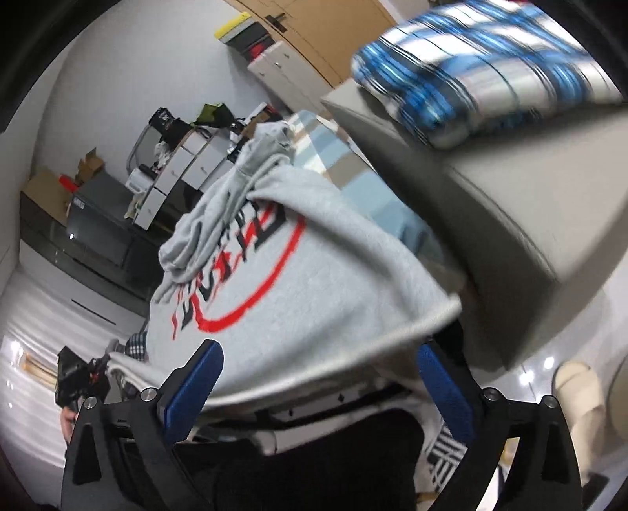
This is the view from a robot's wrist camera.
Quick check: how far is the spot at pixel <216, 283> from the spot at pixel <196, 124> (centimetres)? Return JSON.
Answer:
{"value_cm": 167.5}
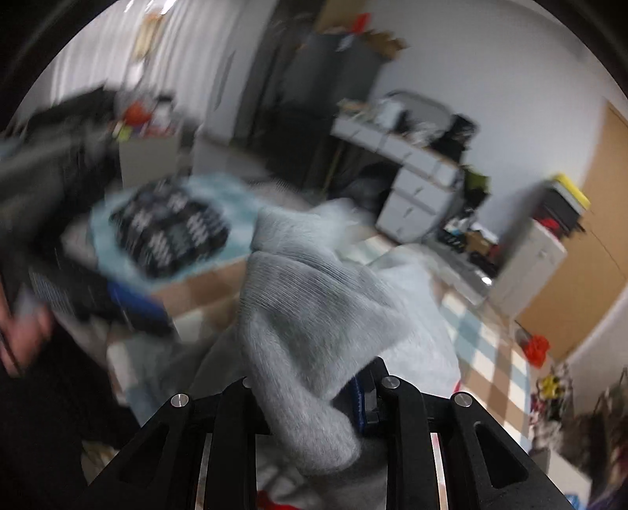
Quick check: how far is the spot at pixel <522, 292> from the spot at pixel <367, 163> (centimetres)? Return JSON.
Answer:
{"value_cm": 157.5}
